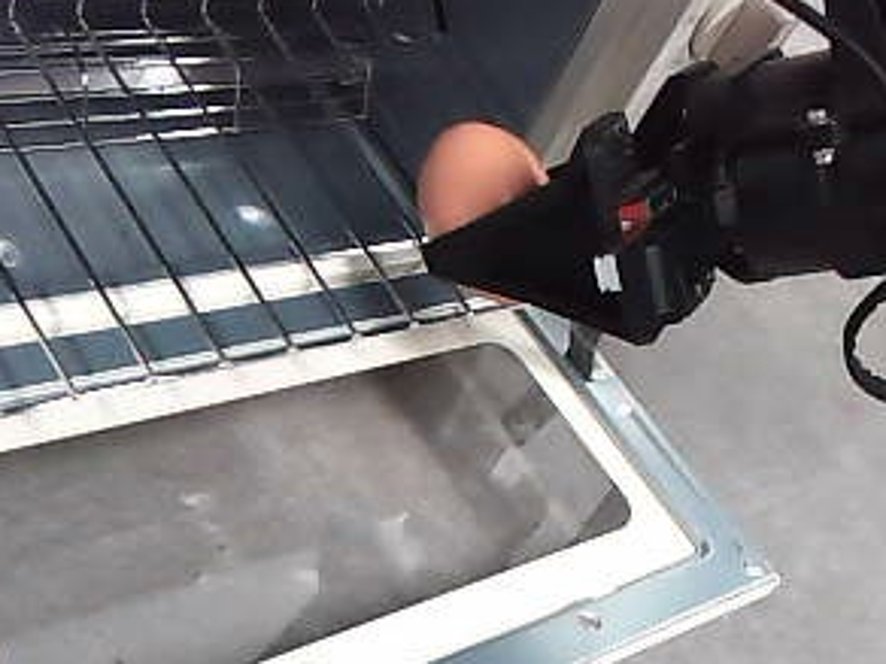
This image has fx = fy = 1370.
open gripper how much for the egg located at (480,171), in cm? 4.1 centimetres
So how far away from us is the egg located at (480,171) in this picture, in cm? 45.0 centimetres
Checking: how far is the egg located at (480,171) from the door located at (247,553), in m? 0.147 metres
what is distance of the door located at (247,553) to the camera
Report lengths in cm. 45.3 centimetres
